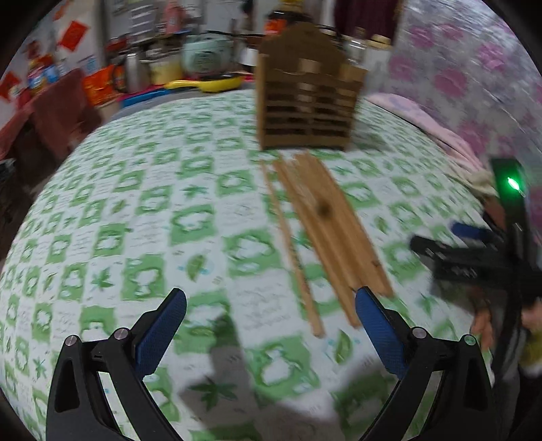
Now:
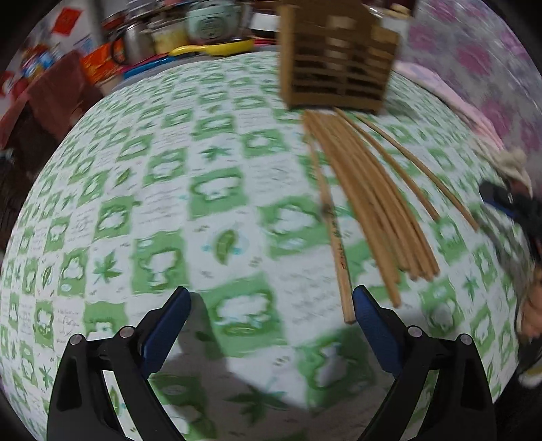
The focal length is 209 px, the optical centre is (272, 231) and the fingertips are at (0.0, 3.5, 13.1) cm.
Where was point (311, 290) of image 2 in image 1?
[261, 304]
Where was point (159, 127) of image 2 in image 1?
[150, 164]
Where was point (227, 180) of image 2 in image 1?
[201, 215]
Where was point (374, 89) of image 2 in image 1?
[341, 127]
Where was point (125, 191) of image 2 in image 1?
[119, 219]
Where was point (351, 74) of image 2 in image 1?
[318, 115]
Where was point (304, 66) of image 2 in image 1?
[274, 111]
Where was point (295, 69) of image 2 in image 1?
[266, 114]
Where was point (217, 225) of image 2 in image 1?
[190, 251]
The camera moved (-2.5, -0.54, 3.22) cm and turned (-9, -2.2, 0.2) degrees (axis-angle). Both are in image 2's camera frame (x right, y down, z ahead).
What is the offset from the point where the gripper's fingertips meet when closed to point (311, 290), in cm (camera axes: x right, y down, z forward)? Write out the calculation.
In image 1: (261, 304)
Lens distortion: small
Corrected for the turn = (261, 304) rotated by (9, 2.2, -0.2) degrees = (270, 269)
Shift in x = 270 − 311 = -41 px
Pixels from centre = 270 − 272 = -2 px
Depth = (focal length × move right − pixels from centre × move ahead) ÷ shift = (209 × (-2.5) − (-2) × 3.22) ÷ (-41) = (-522.5 − (-6.44)) ÷ (-41) = -516.06 ÷ (-41) = 12.6 cm
Right of the camera ≈ 2.5 cm
Down from the camera ≈ 3.7 cm
From the fingertips = (right, down, depth) − fingertips = (2.5, 3.7, 12.6) − (0.0, 3.5, 13.1) = (2.5, 0.2, -0.5) cm
Between the fingers? maybe
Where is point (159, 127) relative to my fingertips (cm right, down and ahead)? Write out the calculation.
In image 1: (150, 164)
Lens distortion: too large to triangulate
Depth by eye ≈ 20.6 cm
Right of the camera ≈ -13.9 cm
Down from the camera ≈ -12.8 cm
From the fingertips = (right, down, depth) − fingertips = (-13.9, -12.8, 20.6) − (0.0, 3.5, 13.1) = (-13.9, -16.3, 7.5) cm
Between the fingers? no
